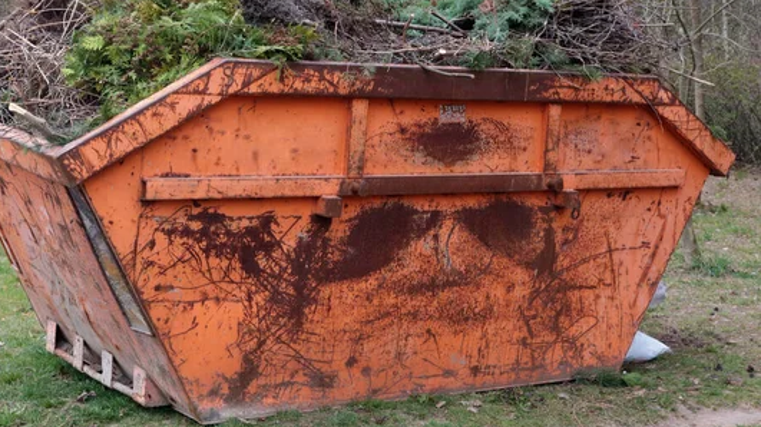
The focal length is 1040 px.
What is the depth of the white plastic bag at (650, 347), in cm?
671.9
